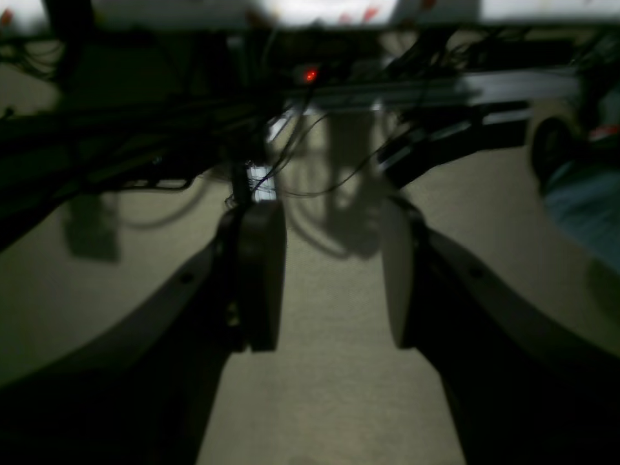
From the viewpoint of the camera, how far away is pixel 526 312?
0.209 ft

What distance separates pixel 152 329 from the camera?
6.5cm

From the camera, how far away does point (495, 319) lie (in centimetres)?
6.2

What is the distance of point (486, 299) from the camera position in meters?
0.067

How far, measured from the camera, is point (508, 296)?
68 mm

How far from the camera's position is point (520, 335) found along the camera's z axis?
0.058 metres
